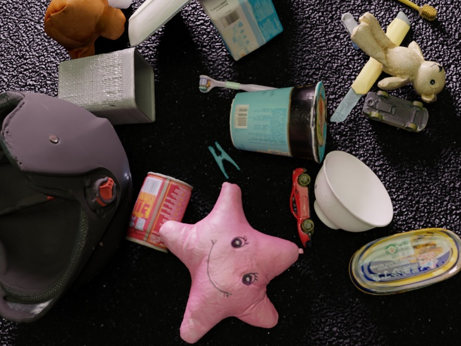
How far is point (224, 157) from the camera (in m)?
0.818
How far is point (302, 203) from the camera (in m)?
0.764
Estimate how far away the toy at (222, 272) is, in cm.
75.1
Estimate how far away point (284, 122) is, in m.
0.741
